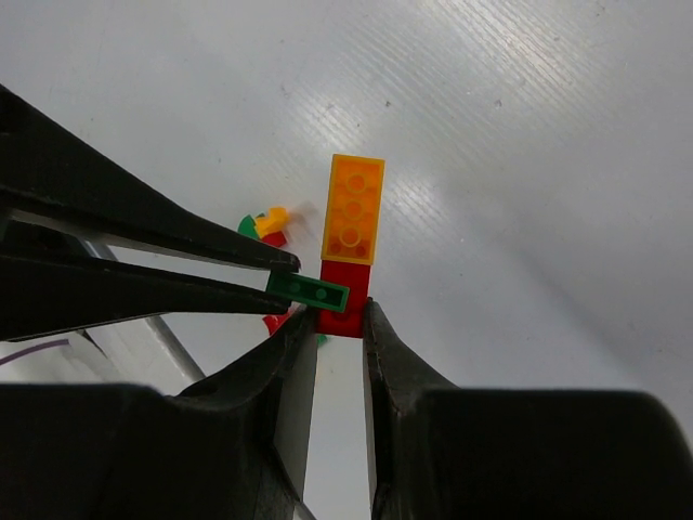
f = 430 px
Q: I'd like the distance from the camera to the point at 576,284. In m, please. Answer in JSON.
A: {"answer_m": 0.224}
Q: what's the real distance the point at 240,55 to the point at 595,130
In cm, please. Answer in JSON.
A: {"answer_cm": 23.1}
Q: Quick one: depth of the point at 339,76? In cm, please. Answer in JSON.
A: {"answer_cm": 26.5}
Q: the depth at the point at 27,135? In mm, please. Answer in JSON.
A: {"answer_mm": 76}
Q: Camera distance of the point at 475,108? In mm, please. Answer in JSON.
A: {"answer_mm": 231}
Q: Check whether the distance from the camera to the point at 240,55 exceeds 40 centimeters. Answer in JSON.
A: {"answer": false}
